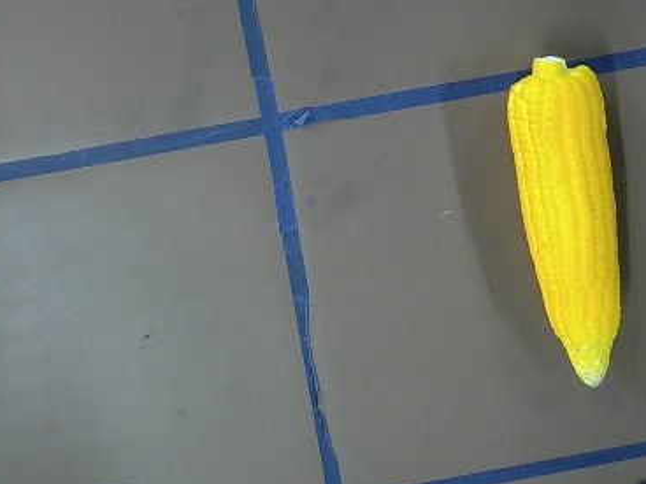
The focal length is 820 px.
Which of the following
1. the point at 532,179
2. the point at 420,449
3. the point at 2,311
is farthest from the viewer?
the point at 420,449

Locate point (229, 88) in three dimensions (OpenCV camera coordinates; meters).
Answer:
(-0.053, -0.086, 0.453)

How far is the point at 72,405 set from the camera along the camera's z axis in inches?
19.41

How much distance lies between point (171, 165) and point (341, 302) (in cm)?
12.8

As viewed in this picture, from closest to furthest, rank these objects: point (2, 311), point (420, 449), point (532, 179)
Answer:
point (532, 179) < point (2, 311) < point (420, 449)

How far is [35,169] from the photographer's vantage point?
0.46 meters

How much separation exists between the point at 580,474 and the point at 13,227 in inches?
14.89

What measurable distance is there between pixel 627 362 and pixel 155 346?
28.8cm

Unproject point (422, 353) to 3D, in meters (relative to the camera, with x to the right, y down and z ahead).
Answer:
(0.060, 0.067, 0.497)

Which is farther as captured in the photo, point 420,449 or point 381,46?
point 420,449

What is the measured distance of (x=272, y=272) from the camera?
48.0cm

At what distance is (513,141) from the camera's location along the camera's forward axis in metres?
0.44

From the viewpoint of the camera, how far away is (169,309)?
1.581ft

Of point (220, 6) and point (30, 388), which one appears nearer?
point (220, 6)

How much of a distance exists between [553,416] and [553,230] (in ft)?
0.45

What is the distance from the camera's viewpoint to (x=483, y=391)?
0.51 meters

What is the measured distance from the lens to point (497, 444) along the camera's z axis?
51.4 centimetres

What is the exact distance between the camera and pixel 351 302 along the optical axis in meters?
0.49

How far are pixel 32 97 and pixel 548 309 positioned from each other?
0.31m

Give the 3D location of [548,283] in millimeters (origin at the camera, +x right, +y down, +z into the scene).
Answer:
(126, 23, 456)

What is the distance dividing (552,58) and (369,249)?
0.484 feet

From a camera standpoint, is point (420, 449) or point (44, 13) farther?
point (420, 449)

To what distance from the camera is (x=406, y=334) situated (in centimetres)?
49.3
